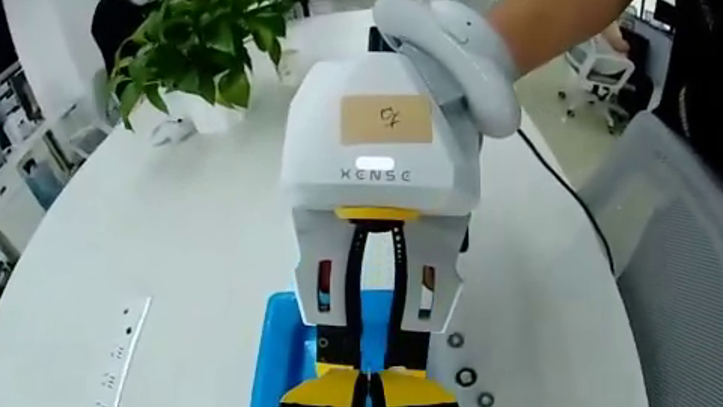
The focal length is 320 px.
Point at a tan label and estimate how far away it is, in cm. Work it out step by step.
Pixel: (371, 119)
Endpoints: (341, 119), (431, 119)
Size in pixels = 431 − 341 = 90 px
Actual size ≈ 2.6 cm
Depth = focal length × actual size ÷ size in pixels = 320 × 2.6 ÷ 90 = 9.2 cm
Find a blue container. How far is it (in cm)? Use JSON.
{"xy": [288, 342], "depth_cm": 27.9}
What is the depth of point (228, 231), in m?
0.402
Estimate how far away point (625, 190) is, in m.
0.310
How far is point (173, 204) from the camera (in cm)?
45.9
